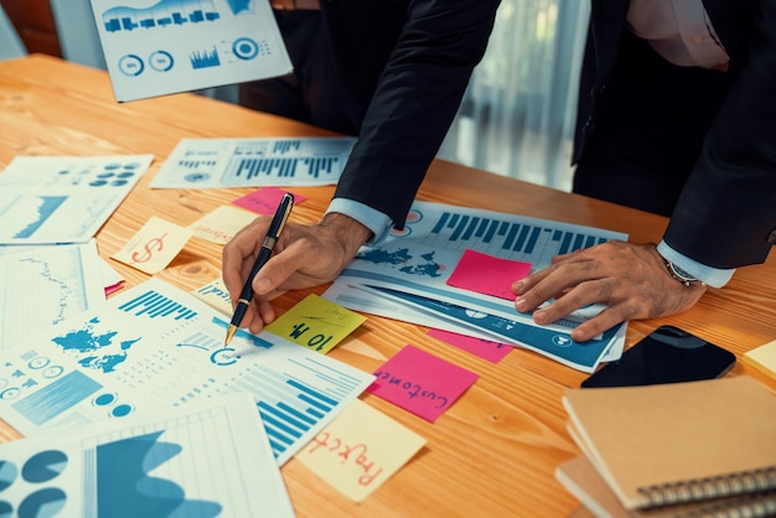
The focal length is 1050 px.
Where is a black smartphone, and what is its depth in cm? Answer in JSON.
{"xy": [665, 361], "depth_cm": 85.3}
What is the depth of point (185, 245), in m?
1.036
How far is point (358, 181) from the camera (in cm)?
103.9
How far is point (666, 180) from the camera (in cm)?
126.7
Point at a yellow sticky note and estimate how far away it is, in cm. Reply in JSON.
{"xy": [360, 450], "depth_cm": 77.6}
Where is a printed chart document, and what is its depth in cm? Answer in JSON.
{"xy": [474, 311], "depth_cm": 92.1}
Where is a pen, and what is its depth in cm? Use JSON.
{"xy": [260, 263], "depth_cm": 92.4}
